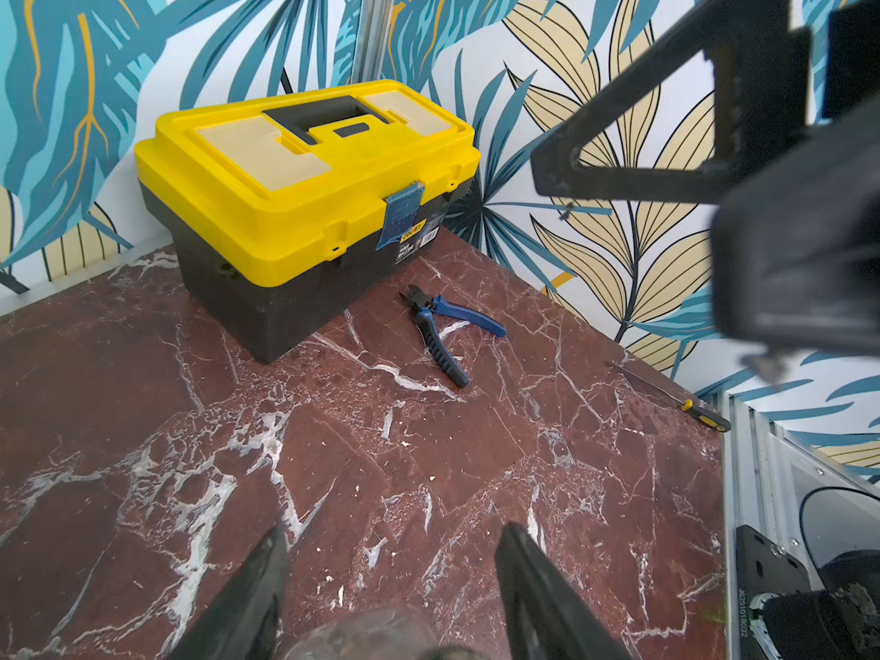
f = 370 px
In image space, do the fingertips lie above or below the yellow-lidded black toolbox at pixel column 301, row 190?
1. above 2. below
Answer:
2. below
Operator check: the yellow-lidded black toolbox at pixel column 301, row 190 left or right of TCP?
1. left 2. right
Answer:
1. left
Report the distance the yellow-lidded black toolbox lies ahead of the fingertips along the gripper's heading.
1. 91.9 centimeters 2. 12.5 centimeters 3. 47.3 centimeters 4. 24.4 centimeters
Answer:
4. 24.4 centimeters
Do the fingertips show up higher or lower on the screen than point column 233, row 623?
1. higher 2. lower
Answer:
1. higher
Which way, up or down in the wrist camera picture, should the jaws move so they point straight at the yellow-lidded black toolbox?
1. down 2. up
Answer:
2. up
